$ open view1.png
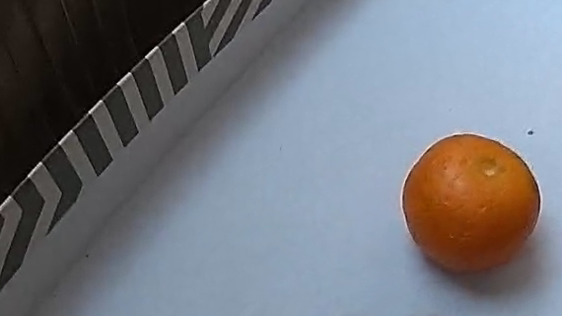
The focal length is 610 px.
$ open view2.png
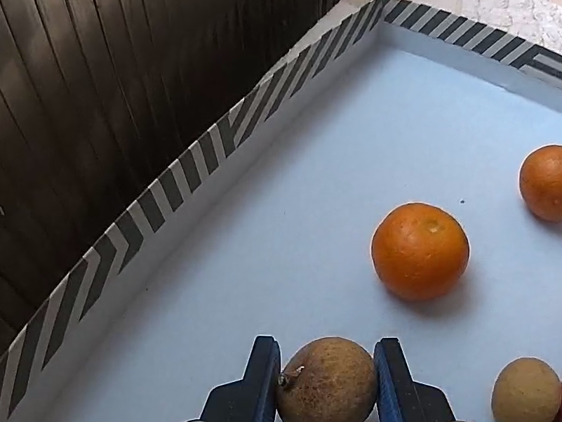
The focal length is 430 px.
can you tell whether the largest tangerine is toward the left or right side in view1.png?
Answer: Right.
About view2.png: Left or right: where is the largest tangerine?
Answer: Right.
